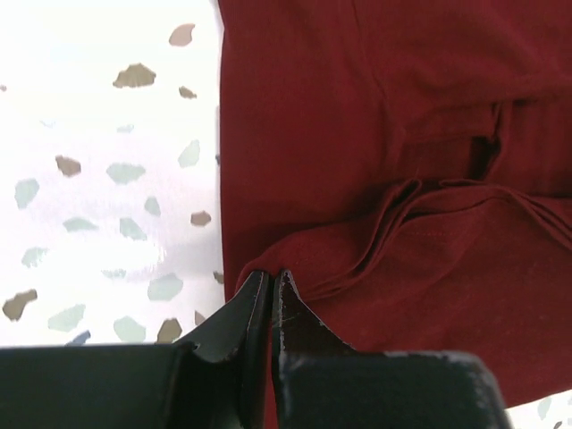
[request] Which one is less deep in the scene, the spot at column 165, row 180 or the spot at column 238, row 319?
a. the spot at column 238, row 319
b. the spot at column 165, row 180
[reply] a
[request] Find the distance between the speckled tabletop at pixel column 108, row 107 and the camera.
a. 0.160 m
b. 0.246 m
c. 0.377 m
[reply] a
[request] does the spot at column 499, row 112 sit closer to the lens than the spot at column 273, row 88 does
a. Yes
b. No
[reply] b
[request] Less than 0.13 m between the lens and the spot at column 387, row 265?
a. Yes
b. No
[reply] b
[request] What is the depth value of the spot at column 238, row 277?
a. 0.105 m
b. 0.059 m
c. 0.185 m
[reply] c
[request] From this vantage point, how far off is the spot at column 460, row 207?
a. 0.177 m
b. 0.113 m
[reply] a
